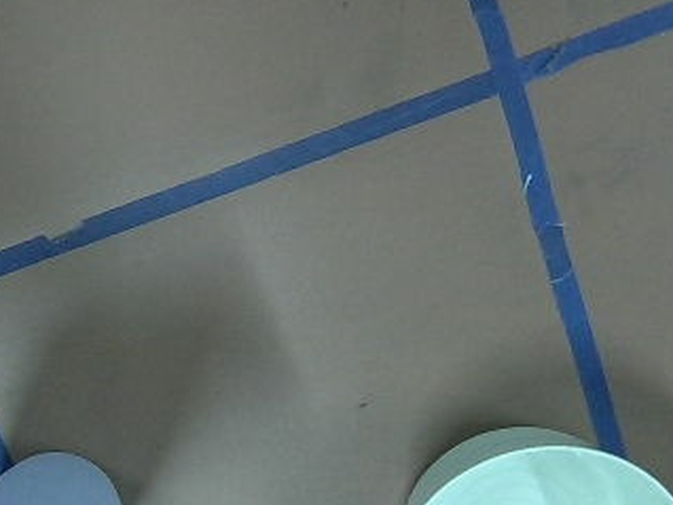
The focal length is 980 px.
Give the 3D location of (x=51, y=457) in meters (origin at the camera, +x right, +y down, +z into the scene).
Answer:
(-0.119, 0.086, 0.399)

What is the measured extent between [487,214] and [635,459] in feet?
0.418

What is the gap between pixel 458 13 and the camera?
1.238 feet

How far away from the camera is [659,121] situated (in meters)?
0.395

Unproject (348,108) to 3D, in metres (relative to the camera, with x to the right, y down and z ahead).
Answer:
(0.004, -0.056, 0.382)

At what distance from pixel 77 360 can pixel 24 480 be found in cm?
5.4

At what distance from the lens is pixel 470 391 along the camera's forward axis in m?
0.415

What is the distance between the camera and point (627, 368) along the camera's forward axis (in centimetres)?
41.9

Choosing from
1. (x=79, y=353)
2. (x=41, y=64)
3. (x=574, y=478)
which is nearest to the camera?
(x=41, y=64)

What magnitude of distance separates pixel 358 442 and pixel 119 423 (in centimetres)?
10.1

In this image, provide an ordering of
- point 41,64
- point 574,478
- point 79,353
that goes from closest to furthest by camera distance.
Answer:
point 41,64 → point 79,353 → point 574,478

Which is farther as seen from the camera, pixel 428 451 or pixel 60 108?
pixel 428 451

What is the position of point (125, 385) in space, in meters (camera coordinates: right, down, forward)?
(-0.088, 0.056, 0.402)

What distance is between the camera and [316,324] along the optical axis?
1.319 feet

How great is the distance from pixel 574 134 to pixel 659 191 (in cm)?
4.2

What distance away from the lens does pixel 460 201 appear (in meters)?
0.395

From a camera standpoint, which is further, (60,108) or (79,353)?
(79,353)

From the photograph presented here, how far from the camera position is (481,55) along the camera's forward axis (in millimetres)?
382

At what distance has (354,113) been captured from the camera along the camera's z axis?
38.3 centimetres

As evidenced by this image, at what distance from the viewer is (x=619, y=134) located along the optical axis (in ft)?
1.294

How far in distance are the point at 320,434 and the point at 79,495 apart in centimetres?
10.5

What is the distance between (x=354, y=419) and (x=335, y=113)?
12.9 centimetres

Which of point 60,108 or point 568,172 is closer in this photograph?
point 60,108
